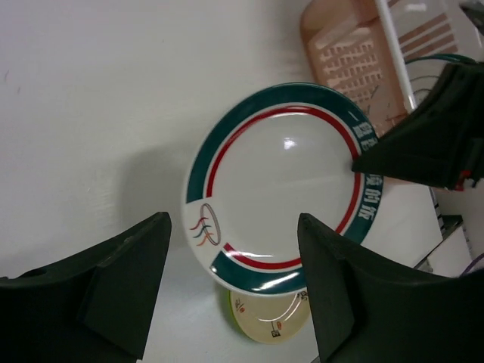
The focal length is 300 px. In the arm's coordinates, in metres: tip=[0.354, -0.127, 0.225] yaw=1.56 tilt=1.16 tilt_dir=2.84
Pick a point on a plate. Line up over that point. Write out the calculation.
Plate: at (273, 162)
Spot straight below the gripper: (132, 223)
Gap right in the picture ≈ 0.081 m
Gap up in the picture ≈ 0.049 m
Picture right, in the arm's axes = (cos(yaw), sin(yaw)) = (cos(1.56), sin(1.56)) = (0.011, 1.000)
Picture up, in the arm's axes = (-sin(yaw), cos(yaw)) = (-1.000, 0.011)
Move = gap right * picture right + gap up * picture up = 0.081 * (0.011, 1.000) + 0.049 * (-1.000, 0.011) = (-0.048, 0.082) m
New position = tip + move = (0.354, -0.127) + (-0.048, 0.082) = (0.306, -0.045) m
Distance to move = sqrt((-0.048)^2 + 0.082^2) = 0.095 m
Already lined up (within 0.02 m)? 0.095 >= 0.02, so no
